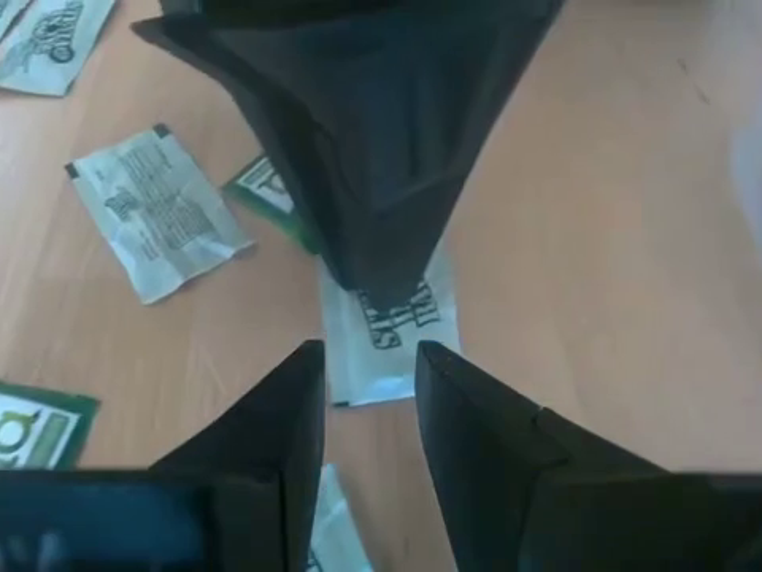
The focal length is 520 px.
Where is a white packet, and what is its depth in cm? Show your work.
Location: (162, 216)
Endpoints: (106, 237), (206, 178)
Apparent size = sqrt((206 - 106)^2 + (237 - 178)^2) = 116 px
Physical size ≈ 3.4 cm
Distance = focal length * physical size / apparent size = 520 * 3.4 / 116 = 15.2 cm
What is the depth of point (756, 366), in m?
0.121
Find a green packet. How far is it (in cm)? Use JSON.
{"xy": [7, 426], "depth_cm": 12.2}
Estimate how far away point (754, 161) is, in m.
0.152
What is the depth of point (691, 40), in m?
0.181
